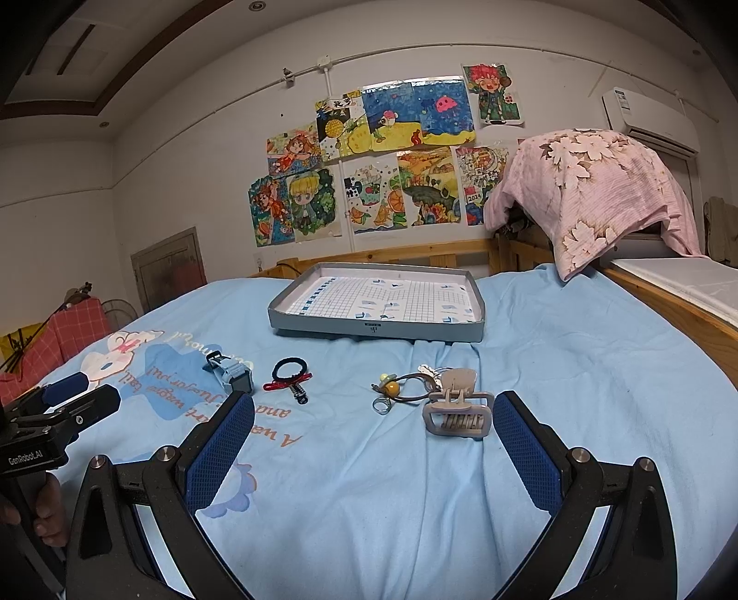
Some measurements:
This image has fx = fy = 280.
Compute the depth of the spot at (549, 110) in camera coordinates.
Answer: 90.2 centimeters
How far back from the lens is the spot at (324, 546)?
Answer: 12.9 centimeters
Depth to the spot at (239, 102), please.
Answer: 117.5 centimeters
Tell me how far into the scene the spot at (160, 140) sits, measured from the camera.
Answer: 133.1 centimeters
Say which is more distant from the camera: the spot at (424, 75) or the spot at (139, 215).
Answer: the spot at (139, 215)
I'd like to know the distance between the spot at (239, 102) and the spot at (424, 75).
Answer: 103.6 centimeters
